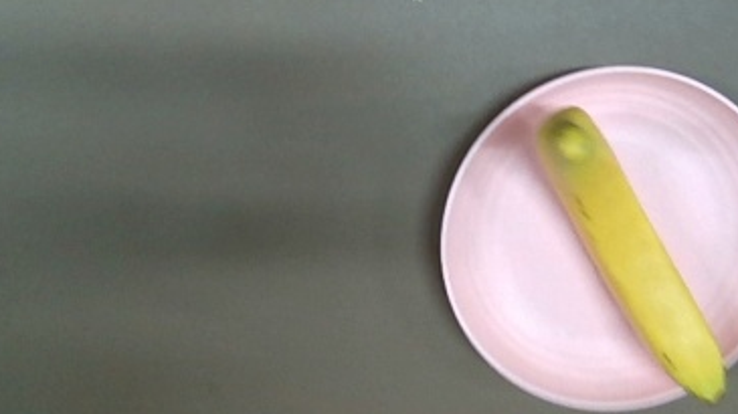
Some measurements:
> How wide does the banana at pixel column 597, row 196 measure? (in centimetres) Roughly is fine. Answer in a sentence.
The estimated width of the banana at pixel column 597, row 196 is 4 centimetres.
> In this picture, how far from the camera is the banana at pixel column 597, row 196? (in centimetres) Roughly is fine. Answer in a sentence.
From the lens, the banana at pixel column 597, row 196 is about 40 centimetres away.
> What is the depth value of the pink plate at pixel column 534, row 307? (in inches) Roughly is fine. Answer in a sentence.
The depth of the pink plate at pixel column 534, row 307 is 18 inches.
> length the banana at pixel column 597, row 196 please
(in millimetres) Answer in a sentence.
Along its longest axis, the banana at pixel column 597, row 196 measures 175 millimetres.
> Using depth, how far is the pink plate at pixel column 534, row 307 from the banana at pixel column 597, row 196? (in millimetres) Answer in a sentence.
The vector from the pink plate at pixel column 534, row 307 to the banana at pixel column 597, row 196 has a length of 92 millimetres.
